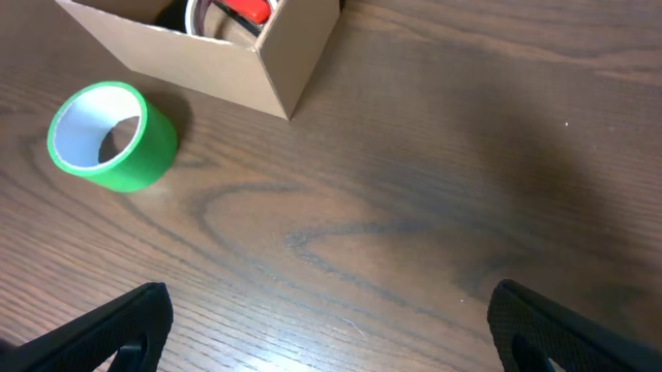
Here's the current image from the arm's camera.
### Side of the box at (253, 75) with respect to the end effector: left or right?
left

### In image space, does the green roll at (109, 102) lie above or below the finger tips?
above

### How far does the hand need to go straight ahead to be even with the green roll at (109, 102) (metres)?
~0.238 m

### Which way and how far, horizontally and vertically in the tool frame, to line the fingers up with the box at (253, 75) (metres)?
0.059 m left; 0.040 m up

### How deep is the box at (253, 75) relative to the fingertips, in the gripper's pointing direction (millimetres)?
~199 mm

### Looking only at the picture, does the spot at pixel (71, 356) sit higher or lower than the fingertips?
lower

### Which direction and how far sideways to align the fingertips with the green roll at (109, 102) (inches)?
8.0 in left

